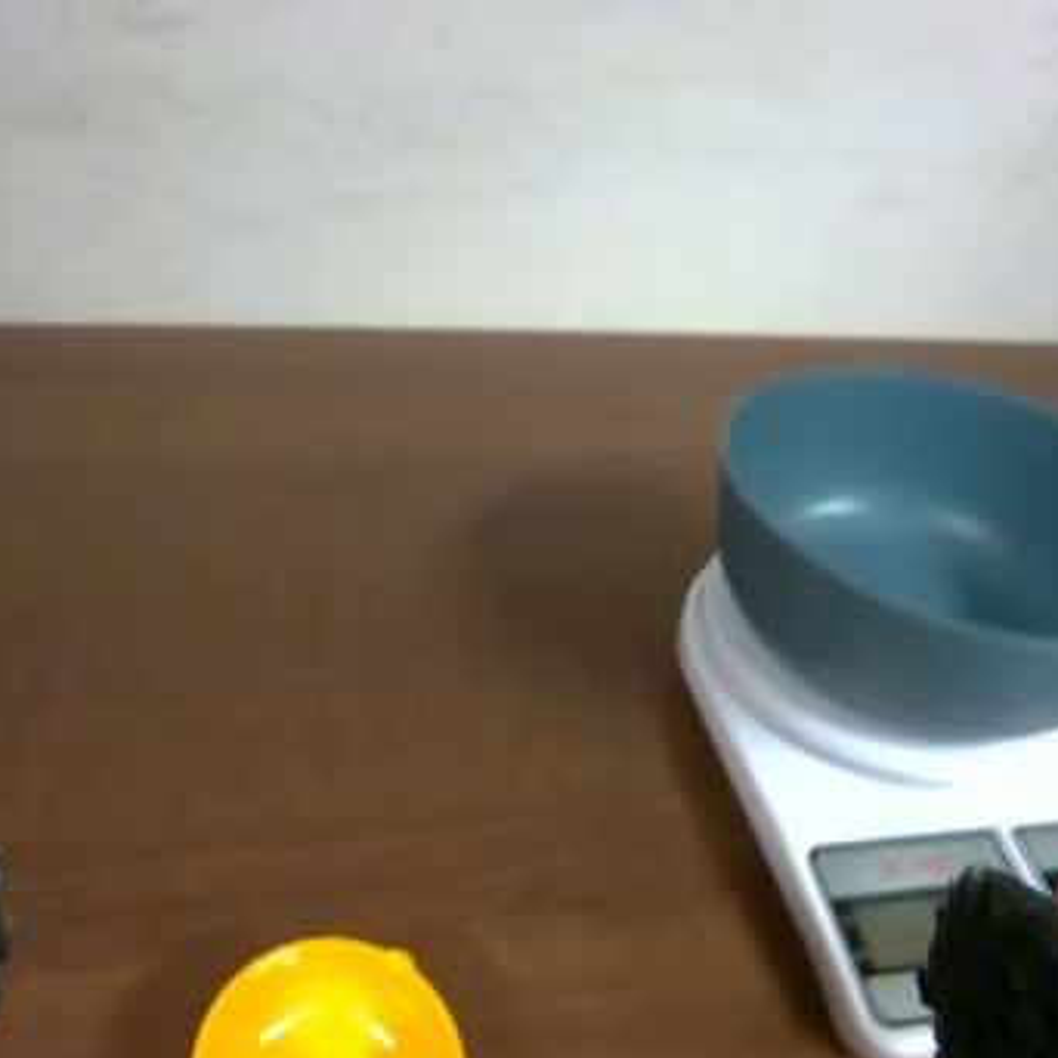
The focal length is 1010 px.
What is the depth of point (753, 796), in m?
0.336
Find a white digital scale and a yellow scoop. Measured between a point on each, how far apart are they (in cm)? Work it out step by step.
White digital scale: pixel (886, 808), depth ≈ 32.8 cm
Yellow scoop: pixel (329, 1037), depth ≈ 25.2 cm
Difference across the image ≈ 17.5 cm
Depth difference = 32.8 - 25.2 = 7.6 cm
Total distance = √(difference across the image² + depth difference²) = √(17.5² + 7.6²) = 19.1 cm
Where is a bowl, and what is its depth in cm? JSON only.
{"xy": [982, 567], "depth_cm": 40.9}
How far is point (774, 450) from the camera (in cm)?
39.8
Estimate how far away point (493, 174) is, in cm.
59.2
